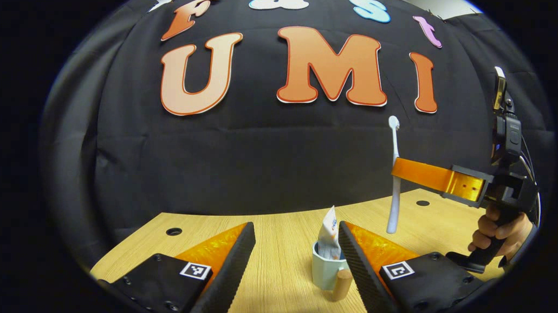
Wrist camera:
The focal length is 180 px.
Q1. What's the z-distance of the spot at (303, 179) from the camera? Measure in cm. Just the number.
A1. 56.1

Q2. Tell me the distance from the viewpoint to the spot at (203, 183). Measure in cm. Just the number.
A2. 55.1

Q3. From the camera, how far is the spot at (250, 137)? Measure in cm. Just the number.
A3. 52.3

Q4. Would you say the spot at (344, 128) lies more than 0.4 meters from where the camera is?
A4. Yes.

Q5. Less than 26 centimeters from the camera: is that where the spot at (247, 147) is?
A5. No.

